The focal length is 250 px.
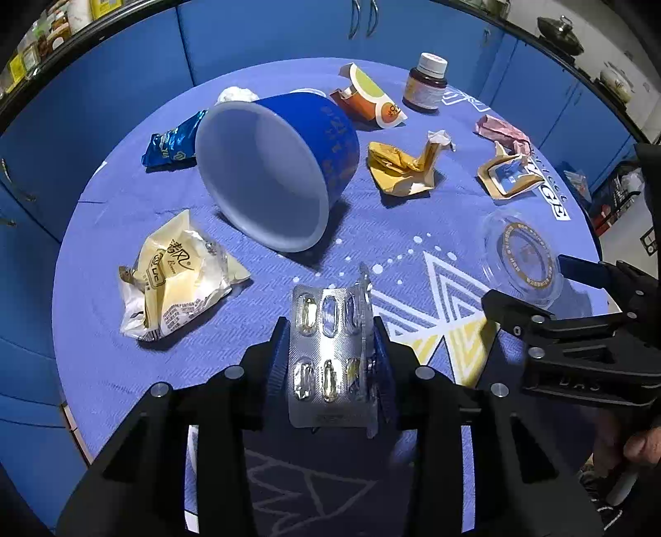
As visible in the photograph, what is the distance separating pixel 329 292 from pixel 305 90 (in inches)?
8.53

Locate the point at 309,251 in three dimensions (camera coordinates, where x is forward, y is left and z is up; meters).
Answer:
(0.146, 0.012, 0.008)

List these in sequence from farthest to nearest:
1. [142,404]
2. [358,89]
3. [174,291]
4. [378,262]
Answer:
[358,89] → [378,262] → [174,291] → [142,404]

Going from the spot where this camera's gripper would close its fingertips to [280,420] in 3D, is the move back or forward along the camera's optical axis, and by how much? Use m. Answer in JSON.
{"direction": "back", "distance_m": 0.026}

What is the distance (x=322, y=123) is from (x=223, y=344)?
116 millimetres

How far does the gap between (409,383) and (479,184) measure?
7.43 inches

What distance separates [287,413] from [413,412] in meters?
0.07

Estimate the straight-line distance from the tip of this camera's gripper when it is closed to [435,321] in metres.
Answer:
0.06

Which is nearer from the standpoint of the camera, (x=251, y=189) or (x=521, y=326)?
(x=521, y=326)

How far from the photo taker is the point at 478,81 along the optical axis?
864mm

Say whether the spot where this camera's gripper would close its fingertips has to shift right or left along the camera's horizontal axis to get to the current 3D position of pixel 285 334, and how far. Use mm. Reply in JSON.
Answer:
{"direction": "left", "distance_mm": 19}

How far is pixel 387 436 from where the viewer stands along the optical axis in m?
0.10

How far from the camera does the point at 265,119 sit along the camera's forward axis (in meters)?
0.08

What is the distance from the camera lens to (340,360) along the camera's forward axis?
4.59 inches

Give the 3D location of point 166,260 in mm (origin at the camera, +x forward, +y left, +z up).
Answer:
(117, 88, 3)

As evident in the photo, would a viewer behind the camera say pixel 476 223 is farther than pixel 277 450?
Yes

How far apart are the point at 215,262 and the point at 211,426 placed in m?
0.09

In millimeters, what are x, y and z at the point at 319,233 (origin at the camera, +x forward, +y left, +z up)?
(115, 5, 15)

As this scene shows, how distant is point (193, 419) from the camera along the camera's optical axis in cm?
6.2

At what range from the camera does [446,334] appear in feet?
0.42

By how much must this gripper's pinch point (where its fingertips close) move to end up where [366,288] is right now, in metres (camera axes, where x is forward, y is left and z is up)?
(0.000, -0.019, 0.023)

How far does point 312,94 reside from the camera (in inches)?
4.33

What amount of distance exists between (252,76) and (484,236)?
1.093 feet

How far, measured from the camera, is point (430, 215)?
0.541ft

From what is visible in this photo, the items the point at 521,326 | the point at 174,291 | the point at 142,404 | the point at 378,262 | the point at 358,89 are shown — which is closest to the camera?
the point at 142,404

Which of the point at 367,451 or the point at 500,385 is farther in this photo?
the point at 367,451

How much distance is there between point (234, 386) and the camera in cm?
6.9
